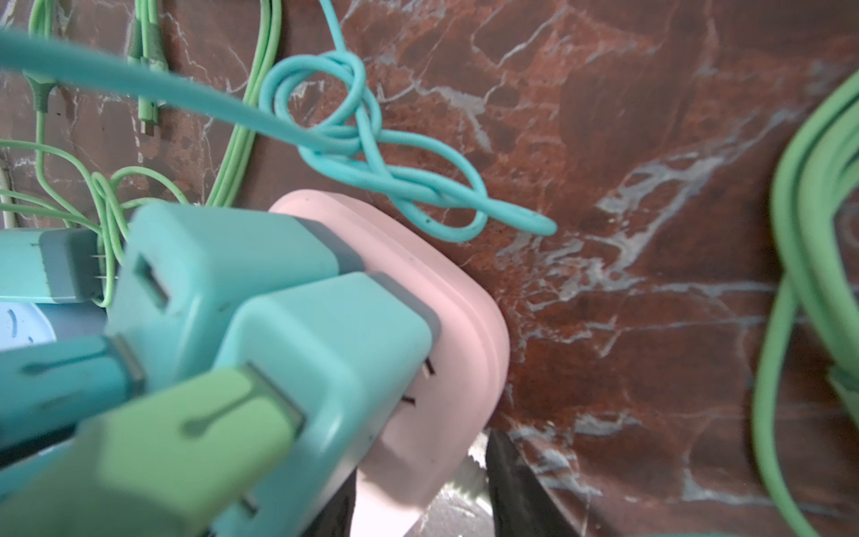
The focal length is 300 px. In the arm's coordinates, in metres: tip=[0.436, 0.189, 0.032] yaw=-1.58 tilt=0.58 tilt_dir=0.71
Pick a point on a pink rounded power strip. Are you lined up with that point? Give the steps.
Pink rounded power strip: pixel (418, 450)
Spot straight below the gripper: (415, 443)
Gap right in the image ≈ 0.005 m
Gap up in the image ≈ 0.003 m
Image right, in the arm's axes = (cos(yaw), sin(yaw)) = (cos(-1.58), sin(-1.58)) = (-0.009, -1.000)
Image up, in the arm's axes = (-sin(yaw), cos(yaw)) = (1.000, -0.009)
Move = gap right · image right + gap up · image up = 0.005 · (-0.009, -1.000) + 0.003 · (1.000, -0.009) = (0.003, -0.005) m
New position = tip + move = (0.436, 0.189) + (0.003, -0.005) = (0.439, 0.184) m
Distance to move = √(0.003² + (-0.005)²) = 0.006 m
Lined up (within 0.02 m)? 0.006 < 0.02, so yes
